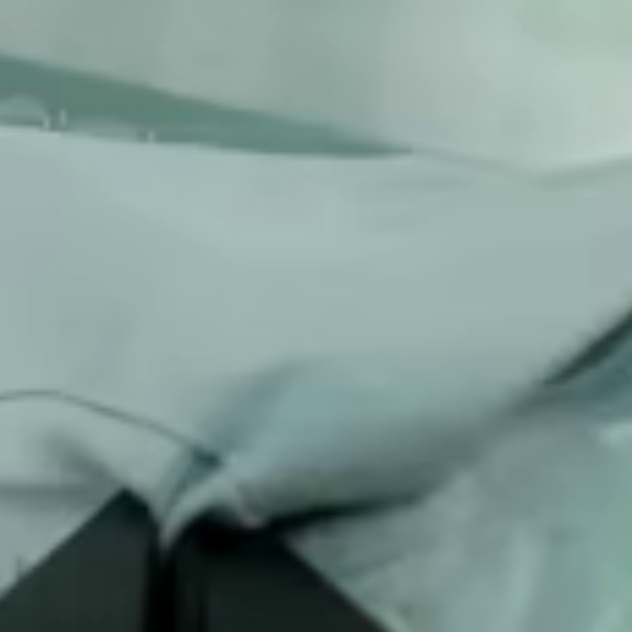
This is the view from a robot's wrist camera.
### Looking at this photo, what's the depth of point x=601, y=151?
1: 96.6 cm
2: 27.1 cm
3: 63.2 cm
4: 41.4 cm
4

### Compute the depth of point x=579, y=46 in camera coordinates.
1: 41.3 cm
2: 23.1 cm
1

### depth from camera for point x=162, y=79
1: 10.6 cm
2: 89.5 cm
3: 44.0 cm
4: 21.6 cm
3

### From where this photo was taken, how far away is point x=217, y=585?
1: 49.8 cm
2: 15.4 cm
3: 33.7 cm
4: 22.8 cm
2

### Let me know the depth of point x=546, y=52.
1: 41.5 cm
2: 24.4 cm
3: 14.4 cm
1

### Need depth of point x=200, y=118 from the camera.
1: 22.4 cm
2: 43.9 cm
3: 11.5 cm
4: 5.9 cm
2

